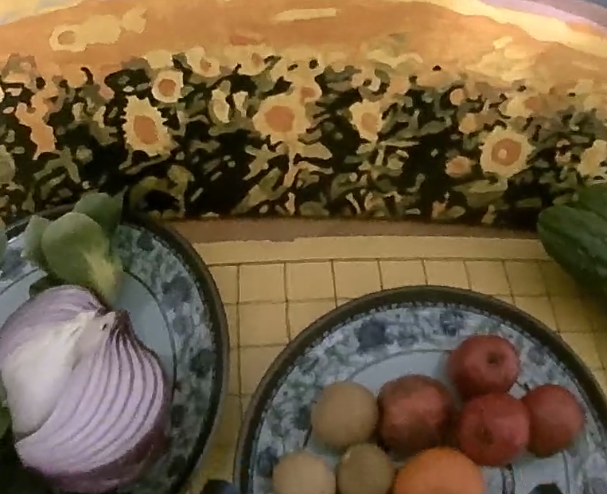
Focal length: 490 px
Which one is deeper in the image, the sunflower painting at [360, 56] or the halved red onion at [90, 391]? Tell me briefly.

The sunflower painting lies farther out.

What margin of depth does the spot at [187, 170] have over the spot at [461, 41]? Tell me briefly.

by 5.3 cm

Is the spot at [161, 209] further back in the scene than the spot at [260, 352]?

yep

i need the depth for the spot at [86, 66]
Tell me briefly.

Its depth is about 18.8 cm.

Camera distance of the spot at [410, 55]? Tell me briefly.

Somewhere near 19.2 cm.

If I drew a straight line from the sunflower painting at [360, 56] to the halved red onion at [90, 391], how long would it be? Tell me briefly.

The distance is about 16.4 cm.

